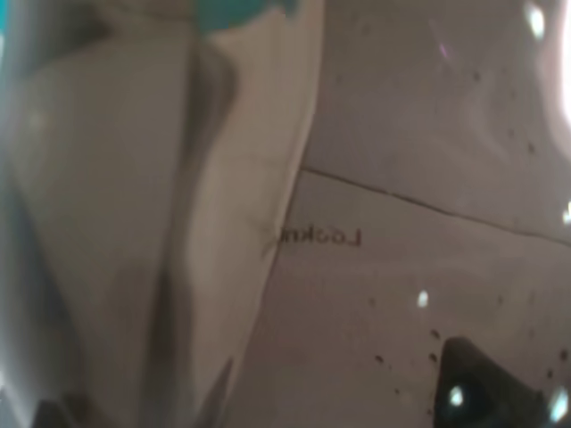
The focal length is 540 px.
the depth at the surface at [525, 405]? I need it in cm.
9cm
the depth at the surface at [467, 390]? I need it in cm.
10cm
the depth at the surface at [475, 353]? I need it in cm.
11cm
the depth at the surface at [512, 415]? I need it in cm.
8cm
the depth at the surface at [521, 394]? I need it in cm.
9cm
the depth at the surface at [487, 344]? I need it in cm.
28cm
